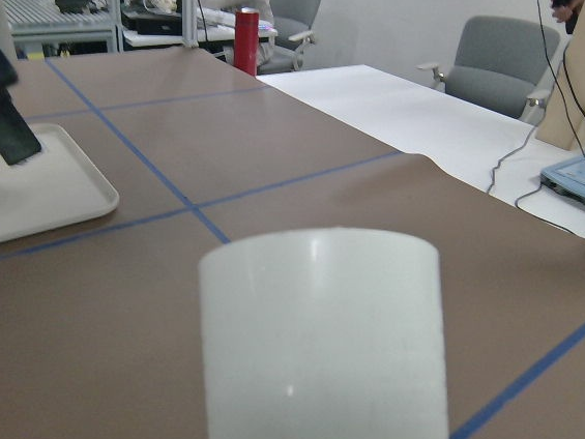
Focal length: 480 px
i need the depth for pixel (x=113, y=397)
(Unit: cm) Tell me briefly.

The depth of pixel (x=113, y=397) is 36.9 cm.

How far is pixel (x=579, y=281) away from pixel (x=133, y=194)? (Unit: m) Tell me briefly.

The straight-line distance between pixel (x=579, y=281) and pixel (x=133, y=194) is 0.552 m.

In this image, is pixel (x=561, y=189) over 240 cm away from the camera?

No

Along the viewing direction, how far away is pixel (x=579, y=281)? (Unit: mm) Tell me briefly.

The range from the camera to pixel (x=579, y=281) is 552 mm.

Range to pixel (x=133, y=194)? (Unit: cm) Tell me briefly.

From the lens, pixel (x=133, y=194) is about 62.8 cm away.

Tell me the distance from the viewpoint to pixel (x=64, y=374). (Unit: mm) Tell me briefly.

In camera coordinates, pixel (x=64, y=374) has a depth of 382 mm.

